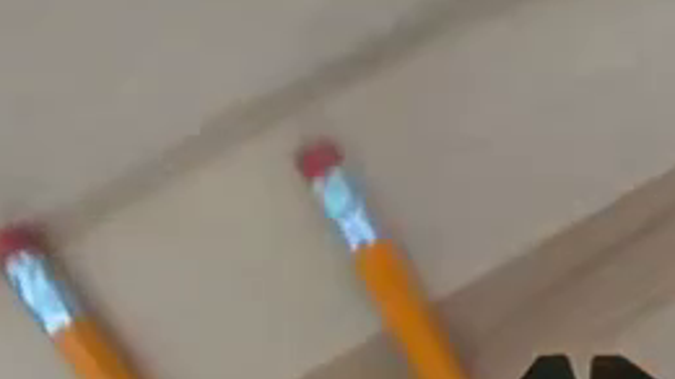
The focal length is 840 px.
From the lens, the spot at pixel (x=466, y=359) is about 6.1 in away.
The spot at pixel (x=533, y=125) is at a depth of 5.9 in.
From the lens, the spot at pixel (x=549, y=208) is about 5.9 in away.
